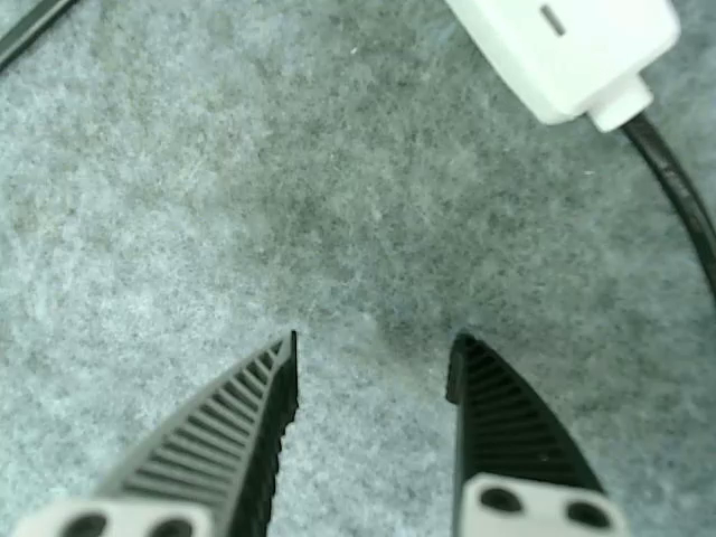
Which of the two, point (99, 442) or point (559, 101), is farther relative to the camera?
point (99, 442)

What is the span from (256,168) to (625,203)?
7.6cm

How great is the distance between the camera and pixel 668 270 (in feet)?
0.347

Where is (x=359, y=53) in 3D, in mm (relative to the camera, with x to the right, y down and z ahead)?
(2, -42, 101)

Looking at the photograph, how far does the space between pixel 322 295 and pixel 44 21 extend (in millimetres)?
82

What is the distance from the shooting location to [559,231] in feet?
0.347

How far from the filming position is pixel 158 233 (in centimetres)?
11.4

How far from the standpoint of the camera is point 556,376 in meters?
0.113

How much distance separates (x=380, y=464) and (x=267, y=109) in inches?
3.30

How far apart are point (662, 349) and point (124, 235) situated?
120mm

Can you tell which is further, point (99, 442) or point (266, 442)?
point (99, 442)

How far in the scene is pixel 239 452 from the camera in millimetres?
82

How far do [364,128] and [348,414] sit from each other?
0.213 ft

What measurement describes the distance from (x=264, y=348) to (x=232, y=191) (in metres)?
0.034

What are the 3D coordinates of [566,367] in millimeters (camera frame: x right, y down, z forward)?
(48, 23, 112)

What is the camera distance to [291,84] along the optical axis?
0.338 feet

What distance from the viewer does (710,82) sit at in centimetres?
9.6

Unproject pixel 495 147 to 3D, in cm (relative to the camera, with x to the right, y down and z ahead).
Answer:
(3.0, -2.4, 10.3)

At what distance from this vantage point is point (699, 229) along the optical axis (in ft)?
0.331

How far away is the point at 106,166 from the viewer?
0.364 ft
